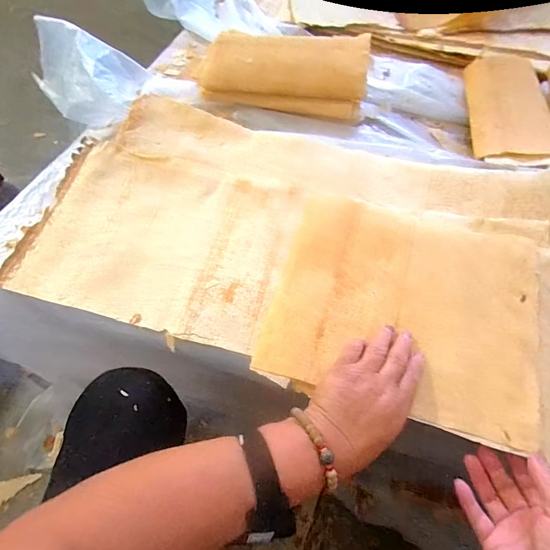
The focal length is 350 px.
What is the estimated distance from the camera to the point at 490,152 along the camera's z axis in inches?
21.03

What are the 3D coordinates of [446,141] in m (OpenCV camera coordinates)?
(0.300, -0.232, 0.615)

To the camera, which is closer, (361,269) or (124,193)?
(361,269)

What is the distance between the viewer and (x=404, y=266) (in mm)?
453

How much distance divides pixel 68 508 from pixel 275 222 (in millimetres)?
377

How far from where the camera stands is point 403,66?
0.682 meters

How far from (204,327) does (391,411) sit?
22.4 centimetres

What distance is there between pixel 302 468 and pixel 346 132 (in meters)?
0.503

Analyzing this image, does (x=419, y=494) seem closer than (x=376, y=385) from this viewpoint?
No

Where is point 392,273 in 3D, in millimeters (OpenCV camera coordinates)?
(151, -2, 451)

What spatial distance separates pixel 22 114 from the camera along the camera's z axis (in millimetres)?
1488

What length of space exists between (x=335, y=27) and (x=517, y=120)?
0.436m

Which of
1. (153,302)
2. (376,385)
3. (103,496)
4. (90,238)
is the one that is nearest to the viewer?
(103,496)

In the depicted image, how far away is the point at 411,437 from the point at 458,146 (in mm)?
525

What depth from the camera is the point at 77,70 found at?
60.3 cm

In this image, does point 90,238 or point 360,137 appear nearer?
point 90,238

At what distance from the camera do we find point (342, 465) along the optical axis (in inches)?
12.30

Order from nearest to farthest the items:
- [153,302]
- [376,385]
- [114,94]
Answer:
1. [376,385]
2. [153,302]
3. [114,94]

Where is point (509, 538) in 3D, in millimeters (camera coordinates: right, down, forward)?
(223, 250, 335)

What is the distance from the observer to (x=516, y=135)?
541 millimetres

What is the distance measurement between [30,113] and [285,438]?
1805 mm

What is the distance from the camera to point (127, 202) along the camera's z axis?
1.677 feet

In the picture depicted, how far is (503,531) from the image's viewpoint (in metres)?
0.346
